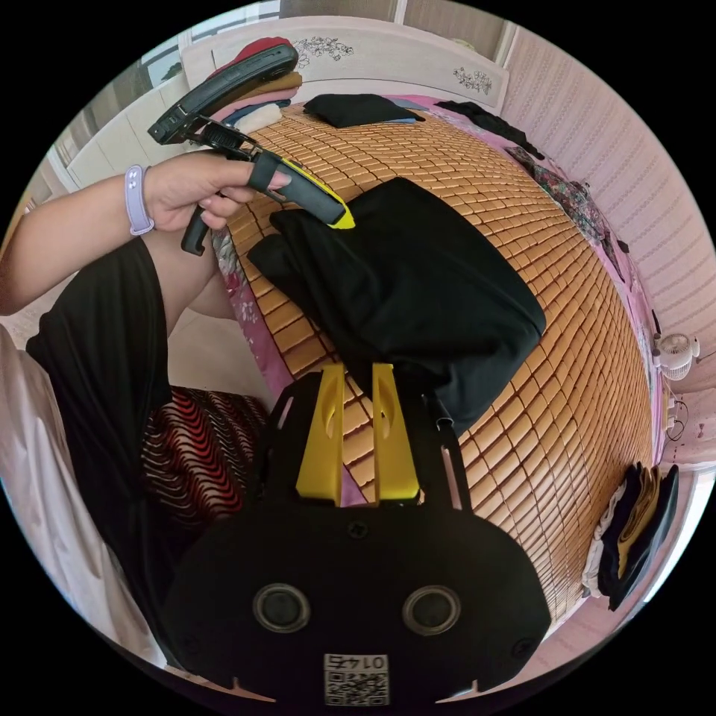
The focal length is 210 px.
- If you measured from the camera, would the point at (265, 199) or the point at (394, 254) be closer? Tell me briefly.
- That's the point at (394, 254).
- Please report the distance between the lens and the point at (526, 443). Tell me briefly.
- I'd estimate 7.6 inches.
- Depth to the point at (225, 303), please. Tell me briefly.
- The depth is 14.7 inches.
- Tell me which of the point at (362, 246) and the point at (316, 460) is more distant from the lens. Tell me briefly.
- I think the point at (362, 246).
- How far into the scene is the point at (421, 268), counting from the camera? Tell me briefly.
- The point at (421, 268) sits about 7.9 inches away.
